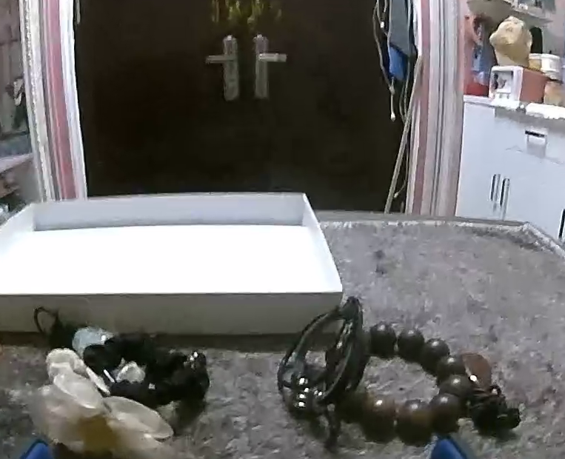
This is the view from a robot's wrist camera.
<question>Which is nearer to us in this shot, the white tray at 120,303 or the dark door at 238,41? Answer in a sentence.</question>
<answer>For the white tray at 120,303 versus the dark door at 238,41, closer to the camera is the white tray.</answer>
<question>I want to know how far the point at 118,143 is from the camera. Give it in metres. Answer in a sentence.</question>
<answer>From the look of it, the point at 118,143 is 1.90 meters from the camera.</answer>
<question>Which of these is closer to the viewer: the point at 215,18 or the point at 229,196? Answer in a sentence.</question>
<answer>Of the point at 215,18 and the point at 229,196, the camera is closer to the point at 229,196.</answer>
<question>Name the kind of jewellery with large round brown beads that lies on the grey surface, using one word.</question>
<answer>Bracelet</answer>
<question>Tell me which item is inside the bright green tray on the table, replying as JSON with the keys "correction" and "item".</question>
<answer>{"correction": "the tray is white, not bright green", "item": null}</answer>
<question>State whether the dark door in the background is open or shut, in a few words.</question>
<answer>It is shut.</answer>
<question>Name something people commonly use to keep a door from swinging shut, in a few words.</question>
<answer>A doorstop or wedge</answer>
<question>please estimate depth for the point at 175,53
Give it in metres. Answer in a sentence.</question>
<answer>The point at 175,53 has a depth from the camera of 1.81 meters.</answer>
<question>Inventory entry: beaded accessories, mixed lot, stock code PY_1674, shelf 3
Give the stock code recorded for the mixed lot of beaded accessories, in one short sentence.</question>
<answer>The stock code is PY_1674.</answer>
